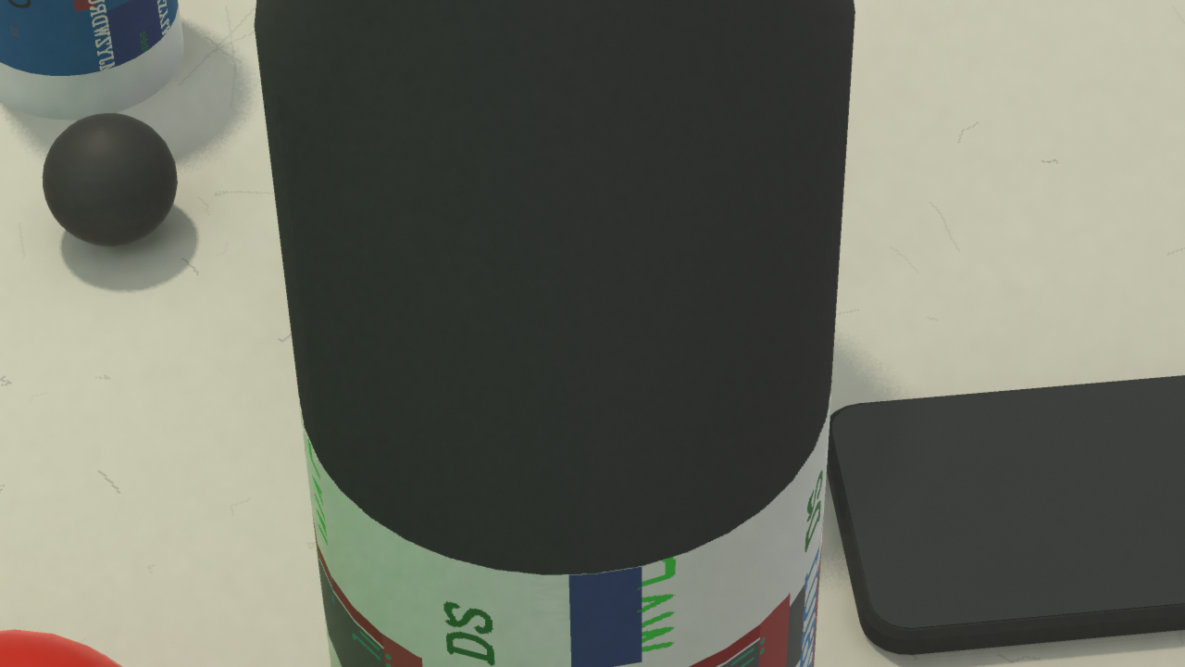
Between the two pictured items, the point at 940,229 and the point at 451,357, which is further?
the point at 940,229

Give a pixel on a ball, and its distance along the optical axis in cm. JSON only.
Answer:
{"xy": [109, 180], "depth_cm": 71.1}

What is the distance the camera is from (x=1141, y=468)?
666mm

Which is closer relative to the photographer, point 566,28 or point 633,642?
point 566,28

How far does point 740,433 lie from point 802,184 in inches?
1.75

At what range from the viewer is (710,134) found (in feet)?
1.317

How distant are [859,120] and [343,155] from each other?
0.374 metres

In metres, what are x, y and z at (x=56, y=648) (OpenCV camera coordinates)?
(-0.103, 0.061, 0.564)

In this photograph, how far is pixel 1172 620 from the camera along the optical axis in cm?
63.8

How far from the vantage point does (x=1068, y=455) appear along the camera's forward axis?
66.9 centimetres

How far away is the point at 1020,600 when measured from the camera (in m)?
0.639

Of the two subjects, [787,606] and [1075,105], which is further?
[1075,105]

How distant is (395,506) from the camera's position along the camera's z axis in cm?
45.5

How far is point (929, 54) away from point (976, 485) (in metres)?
0.163

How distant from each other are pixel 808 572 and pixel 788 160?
0.342 ft

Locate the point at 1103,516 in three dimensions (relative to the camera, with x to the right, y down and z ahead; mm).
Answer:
(114, 41, 656)

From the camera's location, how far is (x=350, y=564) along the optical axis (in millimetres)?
478

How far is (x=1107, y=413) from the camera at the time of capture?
2.225 ft
